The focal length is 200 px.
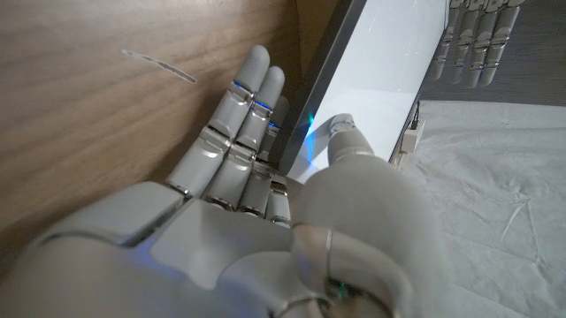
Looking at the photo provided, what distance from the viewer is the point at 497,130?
0.743 meters

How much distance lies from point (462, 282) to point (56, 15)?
63.1 centimetres

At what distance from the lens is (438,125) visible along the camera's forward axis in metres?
0.836

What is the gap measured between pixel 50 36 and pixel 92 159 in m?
0.049

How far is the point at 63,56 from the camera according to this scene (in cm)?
8.3

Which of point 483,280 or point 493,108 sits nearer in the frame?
point 483,280

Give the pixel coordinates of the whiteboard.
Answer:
[380,80]

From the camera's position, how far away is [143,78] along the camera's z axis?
10.6 centimetres

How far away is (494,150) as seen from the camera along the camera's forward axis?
66.8cm

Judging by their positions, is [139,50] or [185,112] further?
[185,112]

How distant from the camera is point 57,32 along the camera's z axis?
0.263ft

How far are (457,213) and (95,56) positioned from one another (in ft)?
2.372

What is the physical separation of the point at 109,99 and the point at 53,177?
0.041 m

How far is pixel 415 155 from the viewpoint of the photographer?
28.82 inches

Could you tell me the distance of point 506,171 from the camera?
1.945 feet

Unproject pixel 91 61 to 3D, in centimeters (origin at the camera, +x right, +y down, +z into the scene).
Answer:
(-8.6, -4.3, 9.0)

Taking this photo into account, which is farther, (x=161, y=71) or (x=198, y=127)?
(x=198, y=127)

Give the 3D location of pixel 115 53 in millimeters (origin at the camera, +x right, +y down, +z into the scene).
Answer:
(-79, -49, 95)
